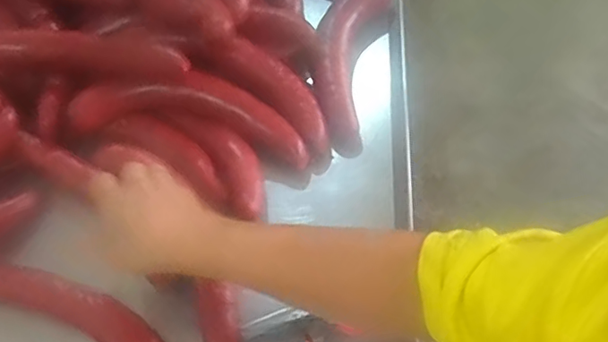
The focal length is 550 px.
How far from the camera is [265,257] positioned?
38.7 centimetres

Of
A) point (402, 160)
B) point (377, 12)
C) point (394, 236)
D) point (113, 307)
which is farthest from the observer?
point (377, 12)

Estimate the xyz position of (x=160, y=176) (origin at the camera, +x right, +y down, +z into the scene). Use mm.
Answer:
(-119, 5, 456)

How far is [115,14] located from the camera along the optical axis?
0.647m

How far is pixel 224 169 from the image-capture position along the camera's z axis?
555 millimetres

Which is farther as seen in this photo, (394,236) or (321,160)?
(321,160)

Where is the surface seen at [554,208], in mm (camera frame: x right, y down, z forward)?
(665, 99, 1459)

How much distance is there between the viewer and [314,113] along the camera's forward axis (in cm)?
58.2

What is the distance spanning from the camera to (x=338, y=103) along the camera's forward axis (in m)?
0.593

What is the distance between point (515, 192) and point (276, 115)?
1.209 meters

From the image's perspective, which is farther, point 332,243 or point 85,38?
point 85,38

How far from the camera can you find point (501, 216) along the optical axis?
59.14 inches

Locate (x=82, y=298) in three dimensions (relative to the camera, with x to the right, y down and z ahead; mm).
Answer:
(-196, 113, 484)

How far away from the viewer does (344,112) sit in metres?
0.589

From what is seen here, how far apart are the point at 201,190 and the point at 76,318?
6.38 inches

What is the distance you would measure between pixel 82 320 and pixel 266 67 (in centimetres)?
31.0

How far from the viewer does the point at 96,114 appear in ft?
1.852

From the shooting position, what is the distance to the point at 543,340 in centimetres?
25.9

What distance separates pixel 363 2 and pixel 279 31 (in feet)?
0.406

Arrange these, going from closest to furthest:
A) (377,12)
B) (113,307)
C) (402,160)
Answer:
(113,307) → (402,160) → (377,12)

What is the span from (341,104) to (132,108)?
219 millimetres

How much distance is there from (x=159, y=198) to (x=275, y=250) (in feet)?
0.345
